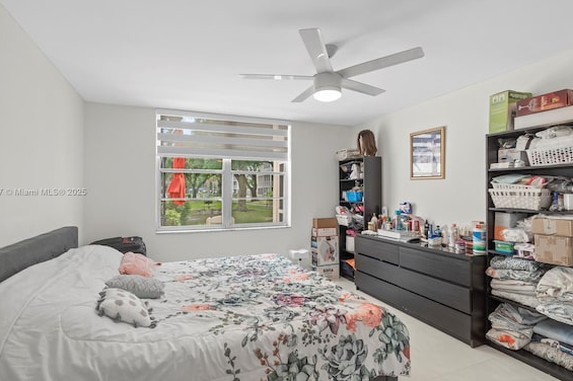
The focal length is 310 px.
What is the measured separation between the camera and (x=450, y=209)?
3678 mm

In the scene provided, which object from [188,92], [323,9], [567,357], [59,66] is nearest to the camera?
[323,9]

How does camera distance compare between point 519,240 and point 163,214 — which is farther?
point 163,214

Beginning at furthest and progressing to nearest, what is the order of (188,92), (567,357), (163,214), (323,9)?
(163,214)
(188,92)
(567,357)
(323,9)

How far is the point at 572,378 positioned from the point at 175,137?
4.78 metres

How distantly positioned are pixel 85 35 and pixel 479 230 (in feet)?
12.4

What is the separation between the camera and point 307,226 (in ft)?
17.1

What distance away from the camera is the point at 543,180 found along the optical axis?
257 cm

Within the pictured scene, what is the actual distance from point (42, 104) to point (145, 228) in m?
2.10

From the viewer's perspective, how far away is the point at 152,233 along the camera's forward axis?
4255mm

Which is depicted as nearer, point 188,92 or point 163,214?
point 188,92

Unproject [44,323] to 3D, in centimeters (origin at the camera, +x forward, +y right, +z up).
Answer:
(137, -109, -60)

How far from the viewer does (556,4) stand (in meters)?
2.00

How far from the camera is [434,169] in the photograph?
389 cm

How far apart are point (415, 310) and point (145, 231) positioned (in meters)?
3.56

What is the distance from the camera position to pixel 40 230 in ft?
8.22

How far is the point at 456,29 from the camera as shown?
2284 millimetres

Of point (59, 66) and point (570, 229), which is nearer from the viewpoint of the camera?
point (570, 229)

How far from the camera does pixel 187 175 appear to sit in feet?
15.1

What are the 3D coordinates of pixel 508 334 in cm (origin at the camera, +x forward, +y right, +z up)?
(274, 195, -127)

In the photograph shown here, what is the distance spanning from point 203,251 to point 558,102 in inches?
167

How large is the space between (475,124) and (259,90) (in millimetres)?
2408

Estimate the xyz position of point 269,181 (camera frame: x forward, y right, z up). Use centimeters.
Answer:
(516, -29, 14)
